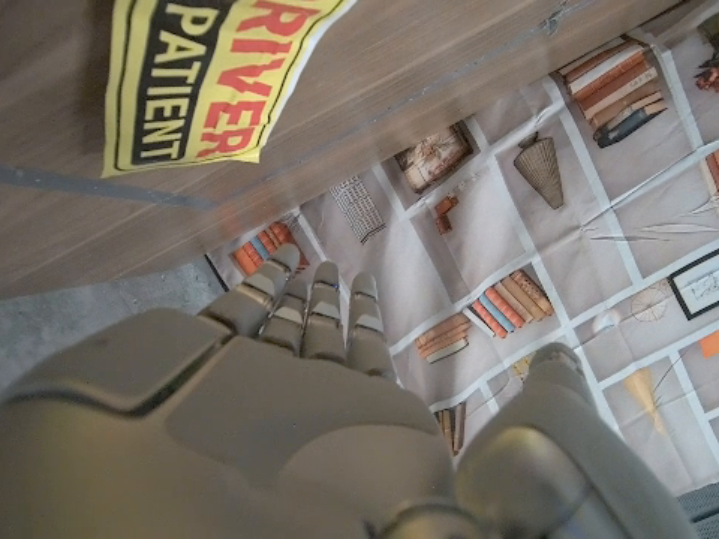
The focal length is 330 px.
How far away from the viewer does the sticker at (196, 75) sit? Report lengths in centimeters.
17.0
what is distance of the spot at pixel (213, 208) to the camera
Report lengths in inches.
16.4
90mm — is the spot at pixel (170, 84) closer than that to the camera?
no
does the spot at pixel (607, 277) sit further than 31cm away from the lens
yes
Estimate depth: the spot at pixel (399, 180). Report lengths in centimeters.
64.7
